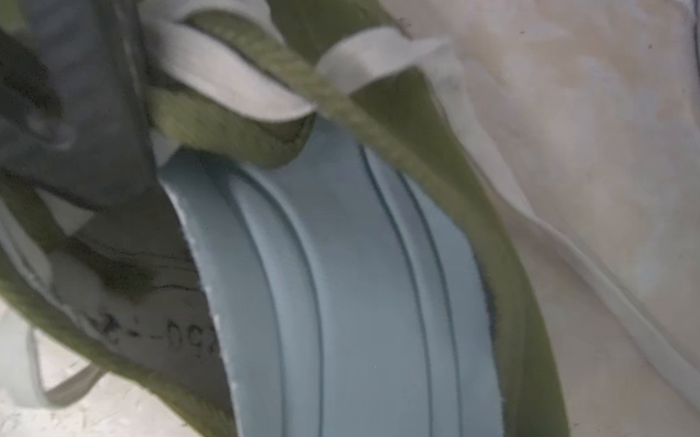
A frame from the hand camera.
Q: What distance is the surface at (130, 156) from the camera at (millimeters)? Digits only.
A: 71
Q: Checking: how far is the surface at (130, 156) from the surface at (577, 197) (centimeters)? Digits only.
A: 15.4
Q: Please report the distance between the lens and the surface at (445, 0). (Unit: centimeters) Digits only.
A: 16.9
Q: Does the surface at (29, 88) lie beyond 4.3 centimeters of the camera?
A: Yes
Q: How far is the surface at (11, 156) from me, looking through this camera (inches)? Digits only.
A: 2.5
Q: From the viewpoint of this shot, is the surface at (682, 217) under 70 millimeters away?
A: No
